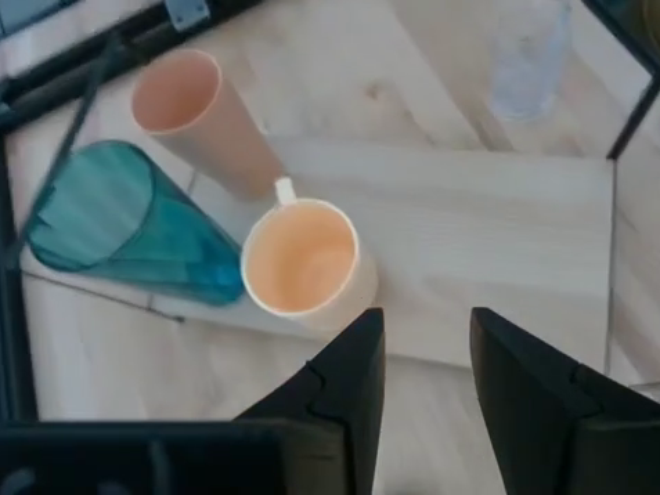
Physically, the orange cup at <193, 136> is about 14.3 centimetres in length.
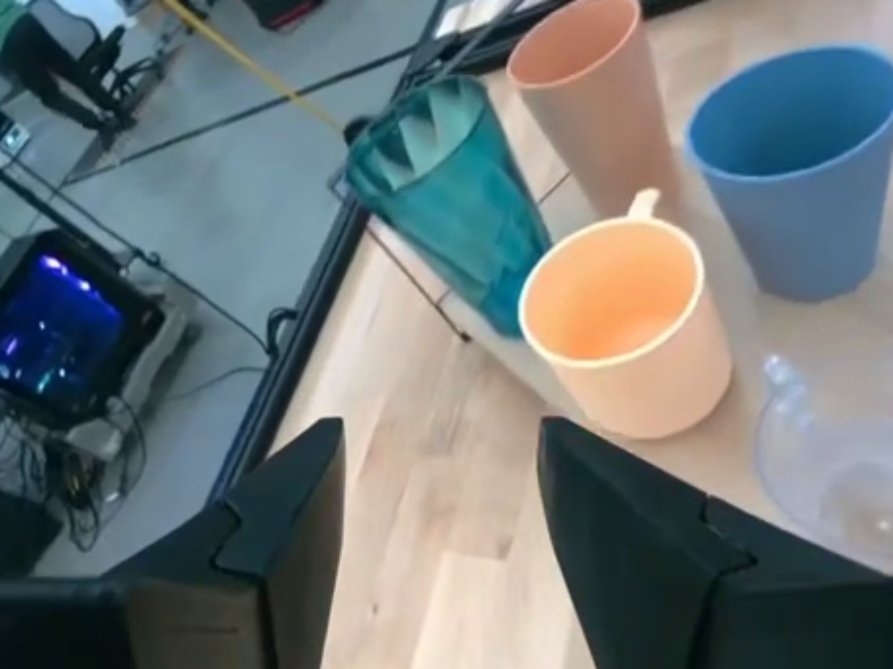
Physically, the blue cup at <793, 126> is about 11.6 centimetres in length.
